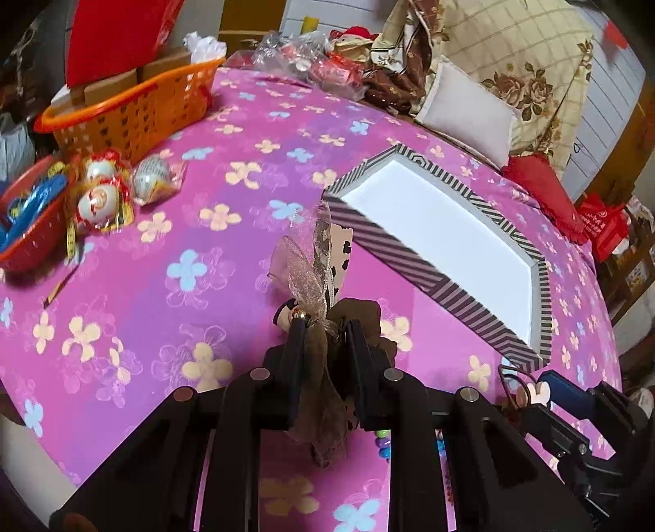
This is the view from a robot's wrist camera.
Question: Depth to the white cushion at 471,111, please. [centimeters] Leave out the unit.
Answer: 68.5

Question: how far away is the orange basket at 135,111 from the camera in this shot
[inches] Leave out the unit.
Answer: 8.1

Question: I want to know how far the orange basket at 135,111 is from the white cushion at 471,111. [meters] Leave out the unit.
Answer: 0.999

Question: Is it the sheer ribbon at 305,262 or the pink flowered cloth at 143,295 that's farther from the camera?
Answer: pink flowered cloth

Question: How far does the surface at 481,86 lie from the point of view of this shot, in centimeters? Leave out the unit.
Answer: 67.6

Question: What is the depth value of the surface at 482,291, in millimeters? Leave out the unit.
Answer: 272

